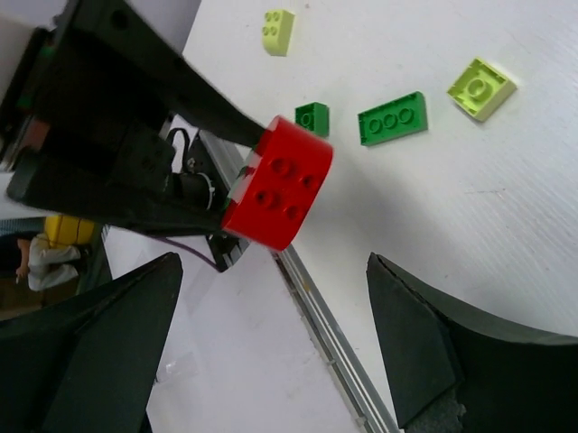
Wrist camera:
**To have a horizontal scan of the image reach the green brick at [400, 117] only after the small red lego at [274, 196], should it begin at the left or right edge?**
left

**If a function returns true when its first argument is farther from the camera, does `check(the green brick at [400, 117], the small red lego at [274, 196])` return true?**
yes

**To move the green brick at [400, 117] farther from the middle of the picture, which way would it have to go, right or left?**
right

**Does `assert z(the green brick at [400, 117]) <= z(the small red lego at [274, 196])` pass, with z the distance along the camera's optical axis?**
no

